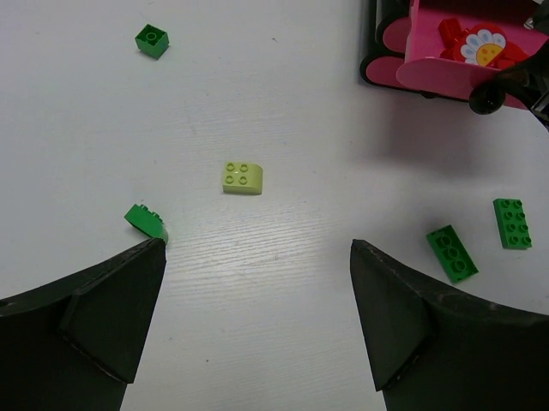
- To keep a tool well away from the lime-yellow studded block at 243,177, on which side of the small green brick at 513,233 should it wait, right or left in the image?
- right
- Which side of the lime-yellow studded block at 243,177 needs a block so the small green brick at 513,233 can't slide sideways into it, right or left, from the camera's view?
- right
